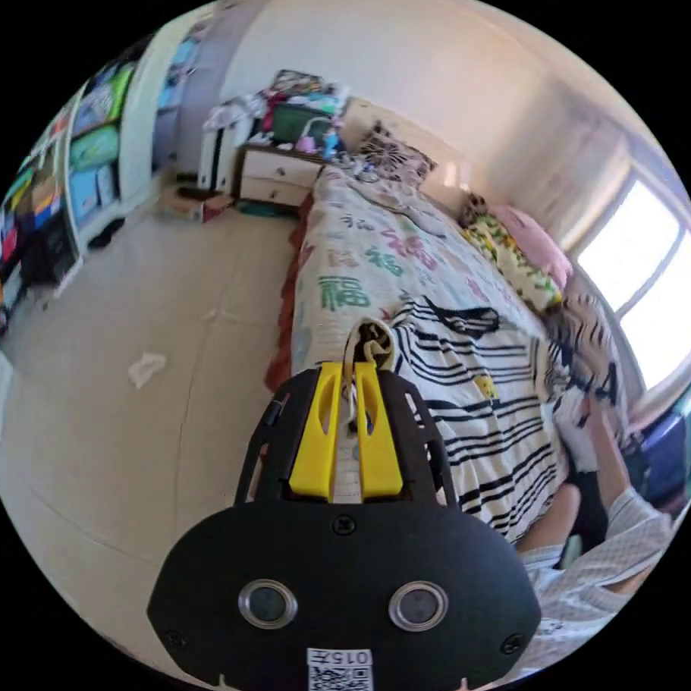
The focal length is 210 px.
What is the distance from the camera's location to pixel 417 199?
116.5 centimetres

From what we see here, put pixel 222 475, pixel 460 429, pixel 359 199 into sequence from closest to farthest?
pixel 460 429, pixel 222 475, pixel 359 199

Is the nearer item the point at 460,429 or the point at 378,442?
the point at 378,442

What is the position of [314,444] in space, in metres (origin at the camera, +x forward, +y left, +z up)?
(0.073, 0.012, -0.036)

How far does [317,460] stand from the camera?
67 mm

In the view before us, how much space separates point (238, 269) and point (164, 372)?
0.595 m

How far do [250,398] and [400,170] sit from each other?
1705 millimetres

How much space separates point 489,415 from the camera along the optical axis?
0.337 m

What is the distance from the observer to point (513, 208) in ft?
4.097

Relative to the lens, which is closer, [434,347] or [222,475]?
[434,347]

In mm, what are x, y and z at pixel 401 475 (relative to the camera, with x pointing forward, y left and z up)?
(61, -19, -43)

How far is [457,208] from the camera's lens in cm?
164.8

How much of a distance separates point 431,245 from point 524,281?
35.83 inches

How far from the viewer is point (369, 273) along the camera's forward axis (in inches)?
17.83

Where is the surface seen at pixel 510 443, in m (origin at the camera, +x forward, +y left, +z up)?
(0.322, -0.334, -0.194)

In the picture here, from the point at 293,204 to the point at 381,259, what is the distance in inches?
45.56

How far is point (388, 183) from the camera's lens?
1.151 metres

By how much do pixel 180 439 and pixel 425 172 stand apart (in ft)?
7.018

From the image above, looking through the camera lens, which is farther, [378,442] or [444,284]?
[444,284]

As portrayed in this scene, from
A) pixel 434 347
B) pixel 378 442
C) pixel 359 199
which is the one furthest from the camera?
pixel 359 199

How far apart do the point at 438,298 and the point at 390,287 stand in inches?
5.66

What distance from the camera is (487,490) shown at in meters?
0.238

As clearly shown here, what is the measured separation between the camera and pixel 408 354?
0.329 m
